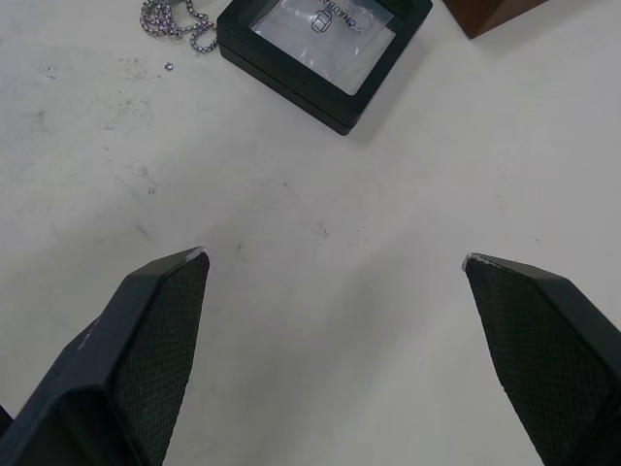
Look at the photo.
**8 centimeters — is the spot at pixel (336, 430) closer than that to the camera?**
no

**Depth estimate for the spot at pixel (543, 282), please. Answer in cm. Reply in plain English.**
The camera is separated from the spot at pixel (543, 282) by 7.4 centimeters.

**How far back from the lens is the spot at pixel (461, 179), in cm? Reply in plain English.**
In this image, the depth of the spot at pixel (461, 179) is roughly 16.6 centimeters.

**Camera distance of the spot at pixel (176, 386), in cm? Reply in plain English.**
The spot at pixel (176, 386) sits 7.7 centimeters from the camera.

**Tell me the distance from the viewpoint to the spot at pixel (289, 427). Answer in cm. Reply in plain English.**
The spot at pixel (289, 427) is at a depth of 13.2 centimeters.

**Please tell me the depth of the spot at pixel (322, 345) as seen from the camera. Answer in cm. Reply in plain English.**
The spot at pixel (322, 345) is at a depth of 14.3 centimeters.

**What distance separates the spot at pixel (269, 259) from the camera, in cm? Reply in plain English.**
The z-distance from the camera to the spot at pixel (269, 259) is 14.7 centimeters.

